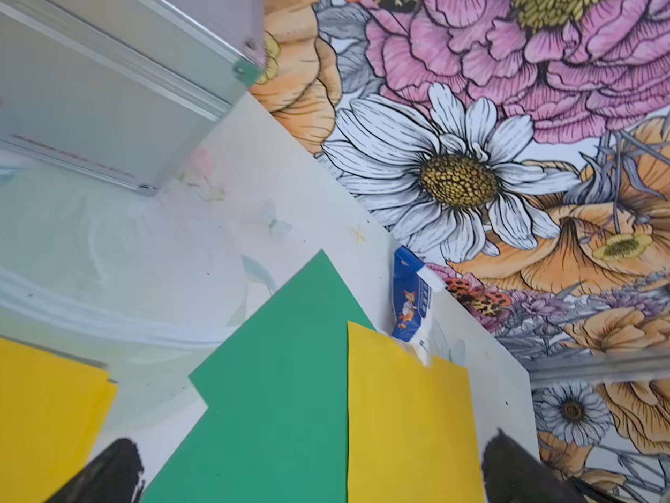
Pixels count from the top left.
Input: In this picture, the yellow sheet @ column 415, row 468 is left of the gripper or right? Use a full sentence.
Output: Relative to the gripper, the yellow sheet @ column 415, row 468 is on the right.
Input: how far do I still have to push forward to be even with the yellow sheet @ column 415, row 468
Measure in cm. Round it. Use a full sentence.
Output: Only counting the approach direction, the yellow sheet @ column 415, row 468 is forward of the fingertip plane by 22 cm.
